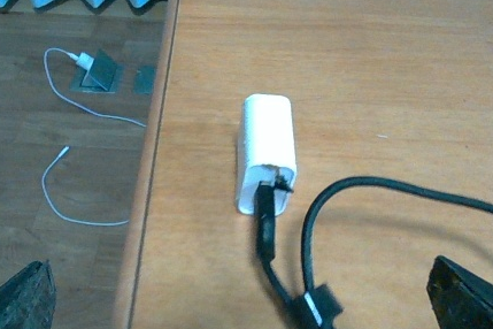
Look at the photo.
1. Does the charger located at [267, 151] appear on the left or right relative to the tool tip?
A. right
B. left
A
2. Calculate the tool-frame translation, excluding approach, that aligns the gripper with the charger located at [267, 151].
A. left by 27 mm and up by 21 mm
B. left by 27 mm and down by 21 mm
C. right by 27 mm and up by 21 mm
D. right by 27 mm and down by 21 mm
D
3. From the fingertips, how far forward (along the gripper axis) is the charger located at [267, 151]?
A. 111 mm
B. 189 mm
A
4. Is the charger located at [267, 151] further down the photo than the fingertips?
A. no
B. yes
A
